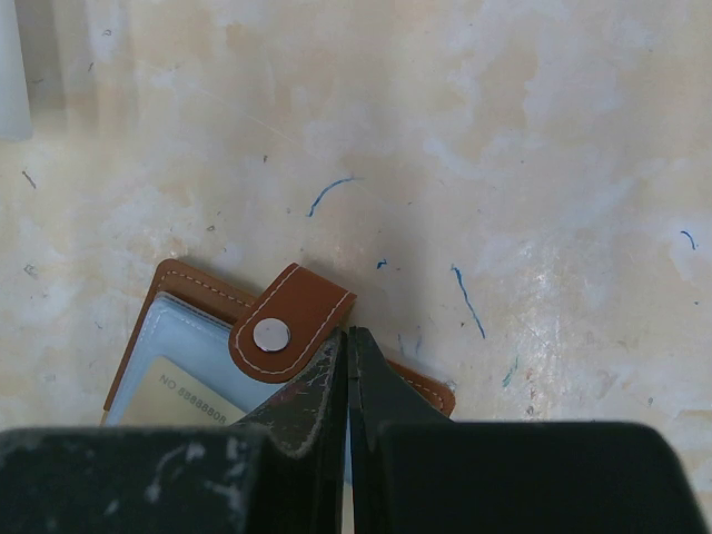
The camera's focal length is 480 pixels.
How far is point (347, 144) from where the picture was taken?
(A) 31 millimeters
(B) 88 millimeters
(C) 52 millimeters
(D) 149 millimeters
(D) 149 millimeters
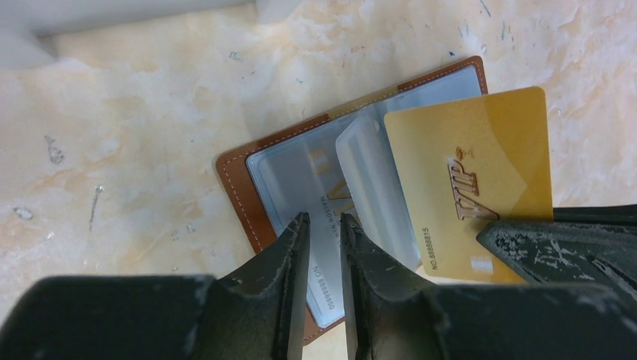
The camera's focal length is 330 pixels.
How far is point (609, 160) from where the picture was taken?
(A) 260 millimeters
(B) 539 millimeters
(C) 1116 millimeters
(A) 260 millimeters
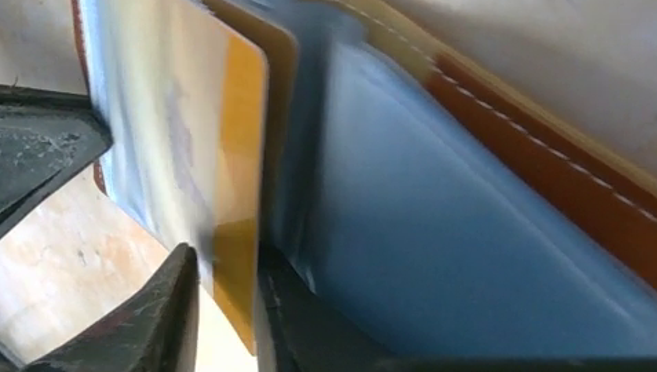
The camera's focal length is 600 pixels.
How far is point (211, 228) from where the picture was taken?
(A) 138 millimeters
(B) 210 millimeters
(A) 138 millimeters
